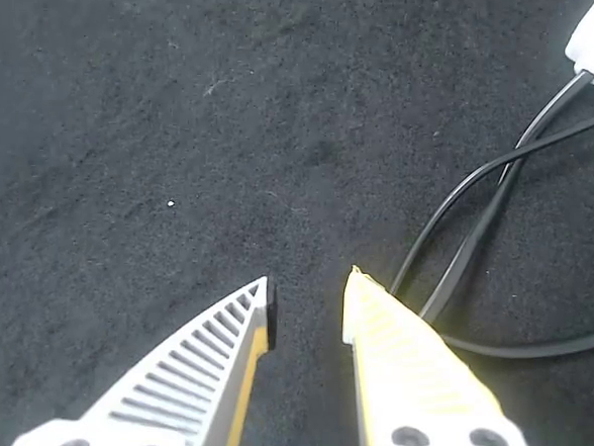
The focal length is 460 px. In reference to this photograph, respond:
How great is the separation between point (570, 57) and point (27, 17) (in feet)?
0.76

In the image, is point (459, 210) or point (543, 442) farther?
point (459, 210)

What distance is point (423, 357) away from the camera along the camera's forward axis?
0.308ft

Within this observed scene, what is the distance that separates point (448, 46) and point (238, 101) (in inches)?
3.41

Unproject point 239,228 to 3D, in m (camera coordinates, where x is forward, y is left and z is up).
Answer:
(0.169, 0.021, -0.002)

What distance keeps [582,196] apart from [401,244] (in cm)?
6.4

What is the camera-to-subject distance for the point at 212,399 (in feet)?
0.28

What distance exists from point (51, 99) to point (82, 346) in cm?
10.5

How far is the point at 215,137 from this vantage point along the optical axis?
18.2cm

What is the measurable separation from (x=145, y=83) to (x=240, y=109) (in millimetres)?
44

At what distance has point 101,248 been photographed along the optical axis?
173 mm

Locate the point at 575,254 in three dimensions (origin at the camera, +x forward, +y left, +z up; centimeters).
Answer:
(15.4, -9.3, -1.0)

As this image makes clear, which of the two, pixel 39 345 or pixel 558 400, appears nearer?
pixel 558 400

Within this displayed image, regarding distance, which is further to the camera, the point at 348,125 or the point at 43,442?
the point at 348,125

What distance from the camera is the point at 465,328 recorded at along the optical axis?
5.93 inches

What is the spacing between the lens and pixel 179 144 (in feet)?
0.60

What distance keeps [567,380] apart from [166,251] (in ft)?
0.46

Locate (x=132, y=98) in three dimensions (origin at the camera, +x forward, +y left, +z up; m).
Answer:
(0.191, 0.069, 0.052)

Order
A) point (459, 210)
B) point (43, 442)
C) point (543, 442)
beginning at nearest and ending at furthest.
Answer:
point (43, 442) → point (543, 442) → point (459, 210)

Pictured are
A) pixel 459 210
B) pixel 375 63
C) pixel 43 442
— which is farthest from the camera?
pixel 375 63

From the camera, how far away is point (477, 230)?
159 mm

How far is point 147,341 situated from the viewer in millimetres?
160

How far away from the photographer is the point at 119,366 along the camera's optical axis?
15.9 centimetres
